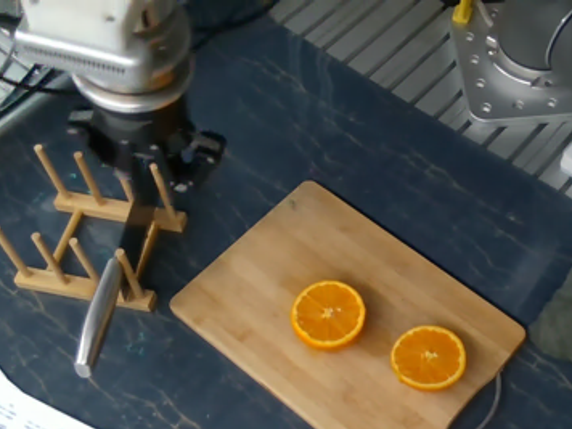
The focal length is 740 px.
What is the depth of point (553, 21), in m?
0.904
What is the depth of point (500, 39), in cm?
100.6
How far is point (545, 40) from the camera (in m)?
0.919
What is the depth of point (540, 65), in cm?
98.2
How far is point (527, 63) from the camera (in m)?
0.986
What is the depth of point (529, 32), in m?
0.938
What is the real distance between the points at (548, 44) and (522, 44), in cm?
5.5
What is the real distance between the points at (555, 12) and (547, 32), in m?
0.025
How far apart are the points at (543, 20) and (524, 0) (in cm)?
3.4
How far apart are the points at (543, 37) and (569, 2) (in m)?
0.050
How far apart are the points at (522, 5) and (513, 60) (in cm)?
8.6
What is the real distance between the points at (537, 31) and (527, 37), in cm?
2.2
